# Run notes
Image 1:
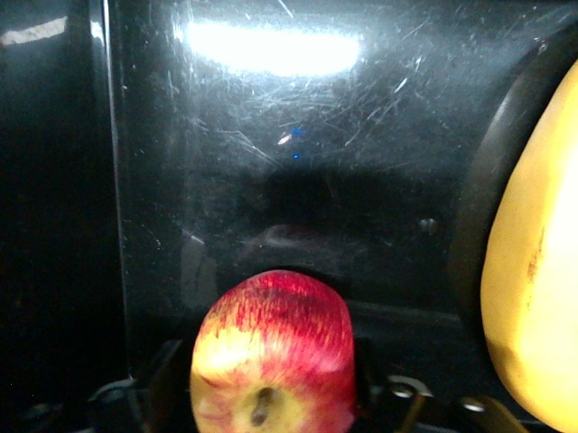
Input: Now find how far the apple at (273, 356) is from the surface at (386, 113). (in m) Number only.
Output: 0.111
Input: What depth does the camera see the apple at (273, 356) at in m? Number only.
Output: 0.113
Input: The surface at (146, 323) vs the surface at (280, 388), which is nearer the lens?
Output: surface at (280, 388)
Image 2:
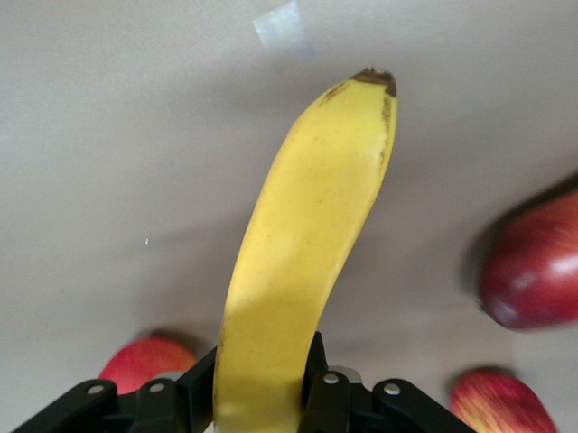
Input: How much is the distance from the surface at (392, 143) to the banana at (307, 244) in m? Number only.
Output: 0.040
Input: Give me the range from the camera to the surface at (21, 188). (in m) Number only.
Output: 0.235
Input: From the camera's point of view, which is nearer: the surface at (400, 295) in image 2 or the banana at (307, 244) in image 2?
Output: banana at (307, 244) in image 2
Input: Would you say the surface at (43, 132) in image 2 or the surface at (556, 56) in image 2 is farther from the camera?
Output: surface at (43, 132) in image 2
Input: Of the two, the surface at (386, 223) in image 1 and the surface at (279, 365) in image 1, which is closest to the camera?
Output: surface at (279, 365) in image 1
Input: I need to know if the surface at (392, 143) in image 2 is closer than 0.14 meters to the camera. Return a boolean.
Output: True
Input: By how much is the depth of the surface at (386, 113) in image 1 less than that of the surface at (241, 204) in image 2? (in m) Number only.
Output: 0.078
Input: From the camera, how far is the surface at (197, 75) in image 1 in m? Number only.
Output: 0.152
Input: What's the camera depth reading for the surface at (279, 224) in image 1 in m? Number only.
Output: 0.169
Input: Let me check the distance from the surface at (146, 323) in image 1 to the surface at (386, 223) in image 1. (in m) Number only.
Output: 0.136
